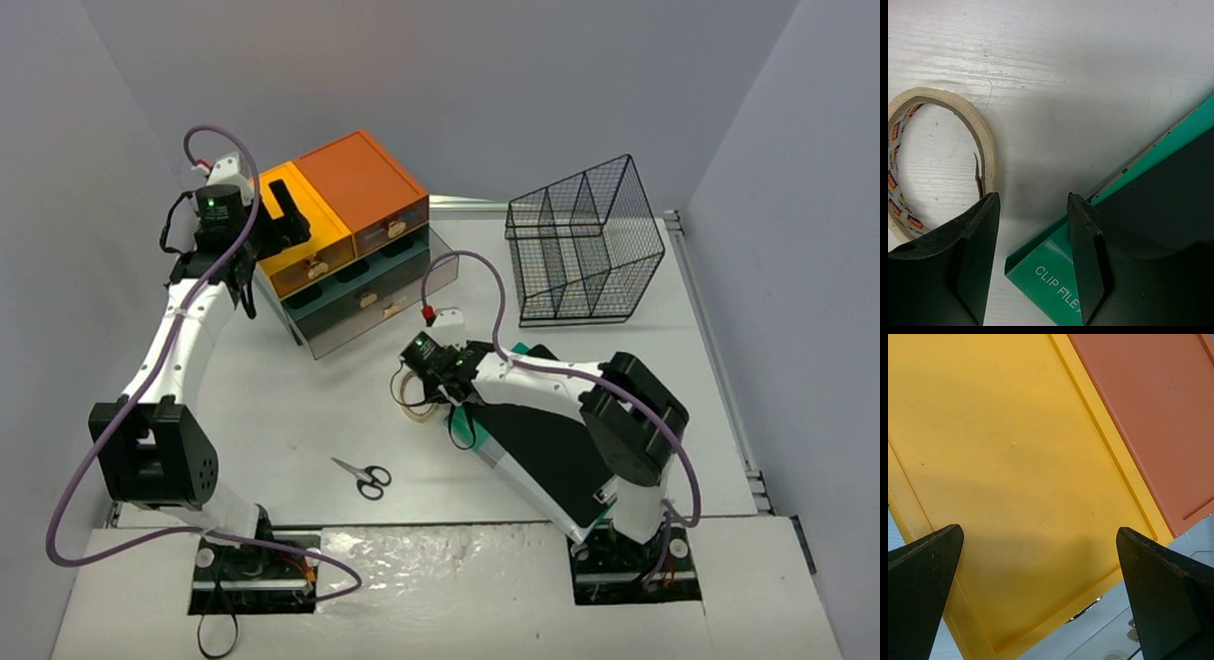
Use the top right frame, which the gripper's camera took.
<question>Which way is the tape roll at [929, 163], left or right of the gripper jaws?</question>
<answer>left</answer>
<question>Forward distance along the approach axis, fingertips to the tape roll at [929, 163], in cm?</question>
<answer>3.0 centimeters</answer>
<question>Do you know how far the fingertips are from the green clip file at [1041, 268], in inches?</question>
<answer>2.1 inches</answer>
